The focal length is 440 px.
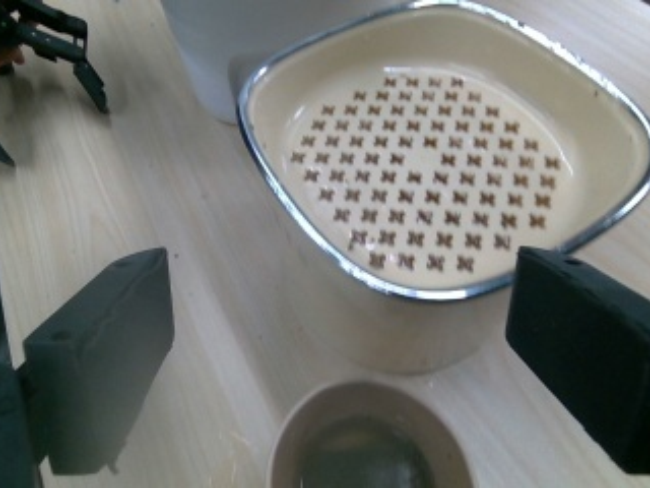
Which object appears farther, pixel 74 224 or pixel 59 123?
pixel 59 123

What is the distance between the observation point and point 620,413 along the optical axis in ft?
0.232

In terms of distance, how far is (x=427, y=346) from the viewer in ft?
0.679

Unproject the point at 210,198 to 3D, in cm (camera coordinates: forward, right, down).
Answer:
(32.1, -8.5, -3.4)

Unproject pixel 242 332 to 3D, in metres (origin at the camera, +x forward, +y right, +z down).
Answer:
(0.267, -0.050, 0.054)

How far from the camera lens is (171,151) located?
0.347 m

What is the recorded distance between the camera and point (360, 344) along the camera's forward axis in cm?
22.2

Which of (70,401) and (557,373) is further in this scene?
(557,373)

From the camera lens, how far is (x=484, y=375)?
252mm

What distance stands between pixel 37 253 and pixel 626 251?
39.5 centimetres

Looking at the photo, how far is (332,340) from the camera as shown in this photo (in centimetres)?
24.6

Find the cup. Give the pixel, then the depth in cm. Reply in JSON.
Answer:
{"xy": [366, 438], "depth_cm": 20.5}

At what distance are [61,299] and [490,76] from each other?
0.942 ft

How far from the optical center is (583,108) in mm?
191

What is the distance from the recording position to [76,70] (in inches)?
13.64

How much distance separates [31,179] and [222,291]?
0.192 meters

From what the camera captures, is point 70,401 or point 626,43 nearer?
point 70,401

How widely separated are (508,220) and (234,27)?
202 millimetres
